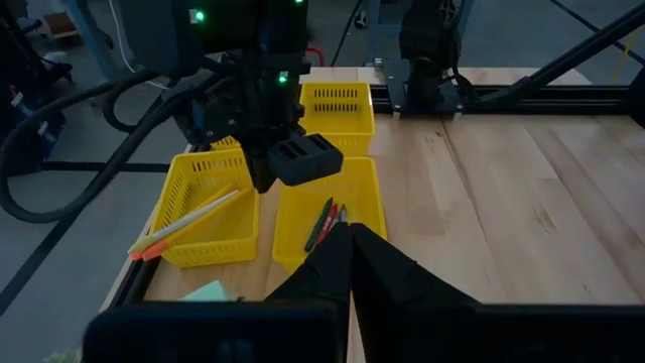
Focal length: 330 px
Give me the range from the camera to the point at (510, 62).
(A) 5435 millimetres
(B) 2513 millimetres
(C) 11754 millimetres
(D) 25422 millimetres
B
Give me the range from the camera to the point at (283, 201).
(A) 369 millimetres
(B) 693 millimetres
A
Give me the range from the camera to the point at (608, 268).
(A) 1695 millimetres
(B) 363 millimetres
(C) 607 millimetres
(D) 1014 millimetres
B
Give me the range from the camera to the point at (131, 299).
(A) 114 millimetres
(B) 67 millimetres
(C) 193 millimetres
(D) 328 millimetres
D
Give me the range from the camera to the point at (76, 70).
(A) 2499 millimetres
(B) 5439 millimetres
A
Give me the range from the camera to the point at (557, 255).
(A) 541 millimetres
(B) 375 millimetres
B
